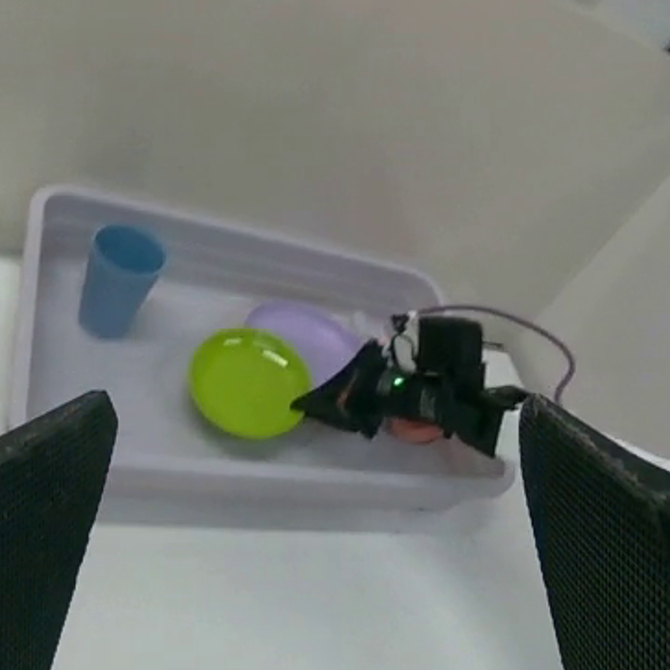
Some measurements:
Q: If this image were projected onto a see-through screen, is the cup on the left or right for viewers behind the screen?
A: Right
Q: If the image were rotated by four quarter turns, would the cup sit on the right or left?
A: Left
